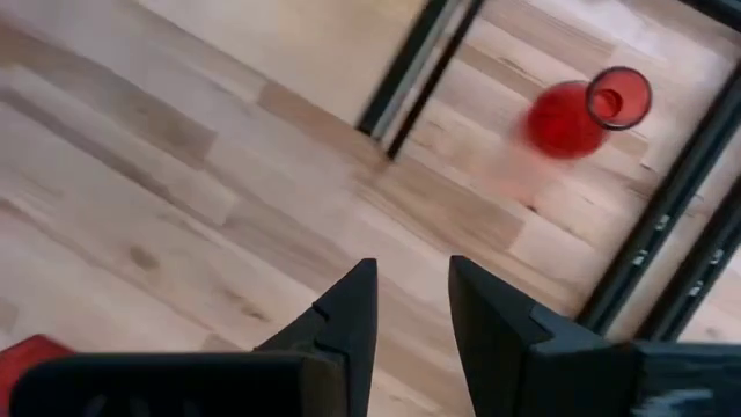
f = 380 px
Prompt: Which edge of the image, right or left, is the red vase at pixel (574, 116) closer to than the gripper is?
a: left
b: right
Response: b

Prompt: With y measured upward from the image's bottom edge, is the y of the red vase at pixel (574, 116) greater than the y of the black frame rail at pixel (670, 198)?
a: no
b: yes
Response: b

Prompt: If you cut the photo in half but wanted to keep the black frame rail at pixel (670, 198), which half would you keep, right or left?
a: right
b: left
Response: a

